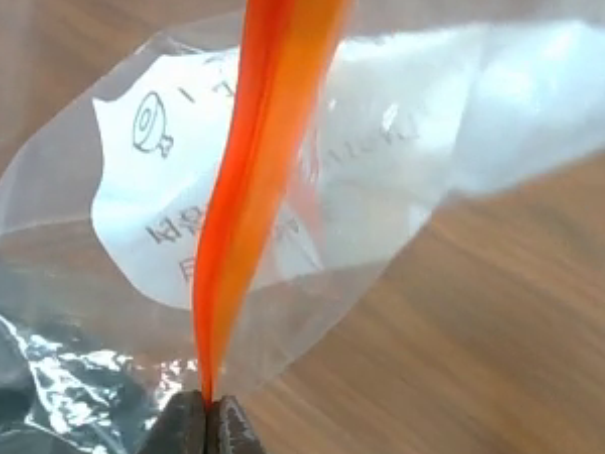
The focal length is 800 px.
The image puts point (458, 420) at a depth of 30.3 cm.
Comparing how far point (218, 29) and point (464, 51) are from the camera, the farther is point (218, 29).
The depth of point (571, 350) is 29.4 cm.
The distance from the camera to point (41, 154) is 41.1 cm.
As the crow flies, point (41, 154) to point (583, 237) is 26.6 cm.
